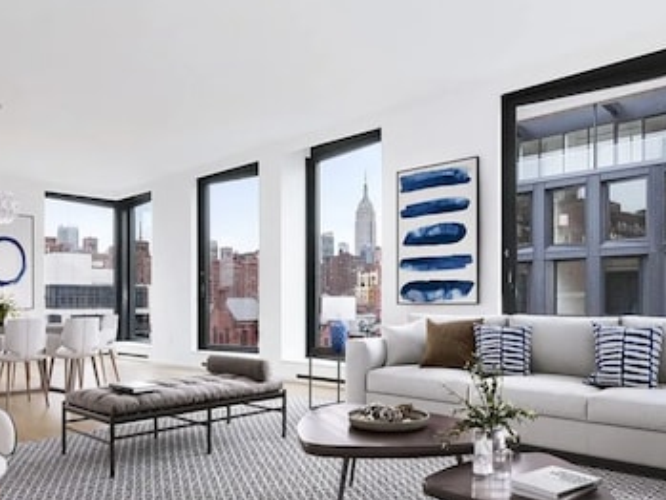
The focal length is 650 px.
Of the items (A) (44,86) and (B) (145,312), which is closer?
(A) (44,86)

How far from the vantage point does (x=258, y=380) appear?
452cm

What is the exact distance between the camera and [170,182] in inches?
371

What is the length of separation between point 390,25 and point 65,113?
3.49 metres

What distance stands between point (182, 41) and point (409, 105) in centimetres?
247

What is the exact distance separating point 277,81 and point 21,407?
3.65 meters

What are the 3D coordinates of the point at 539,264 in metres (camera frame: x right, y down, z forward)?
(1.69, 0.13, 5.57)

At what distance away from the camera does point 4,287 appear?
8.88 m

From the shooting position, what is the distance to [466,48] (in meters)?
5.06

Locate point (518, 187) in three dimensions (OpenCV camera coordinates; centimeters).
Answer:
(155, -51, 572)

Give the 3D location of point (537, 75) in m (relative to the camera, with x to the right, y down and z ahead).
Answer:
(1.63, -1.40, 5.53)

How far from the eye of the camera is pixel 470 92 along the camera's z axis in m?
5.96

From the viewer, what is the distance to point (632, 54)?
5035 mm

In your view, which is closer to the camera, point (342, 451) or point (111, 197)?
point (342, 451)

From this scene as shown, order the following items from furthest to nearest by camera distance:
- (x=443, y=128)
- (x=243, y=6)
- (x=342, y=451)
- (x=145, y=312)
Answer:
(x=145, y=312) → (x=443, y=128) → (x=243, y=6) → (x=342, y=451)

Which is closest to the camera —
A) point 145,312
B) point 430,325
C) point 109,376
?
point 430,325

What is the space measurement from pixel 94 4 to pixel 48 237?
6.56 metres

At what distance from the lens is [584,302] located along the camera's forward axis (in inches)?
211

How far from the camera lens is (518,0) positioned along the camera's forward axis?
4294 millimetres

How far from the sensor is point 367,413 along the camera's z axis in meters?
3.17

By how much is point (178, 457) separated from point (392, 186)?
3591 mm

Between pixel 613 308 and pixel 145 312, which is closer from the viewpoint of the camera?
pixel 613 308

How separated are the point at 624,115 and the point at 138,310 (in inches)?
311
